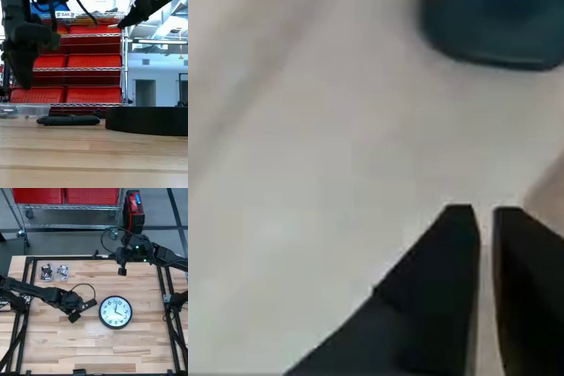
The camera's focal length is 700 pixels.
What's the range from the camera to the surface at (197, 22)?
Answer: about 205 millimeters
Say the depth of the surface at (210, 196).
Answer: about 213 millimeters
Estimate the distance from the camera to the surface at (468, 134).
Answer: about 212 millimeters
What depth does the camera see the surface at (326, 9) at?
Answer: about 205 millimeters
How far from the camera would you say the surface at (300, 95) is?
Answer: about 209 millimeters
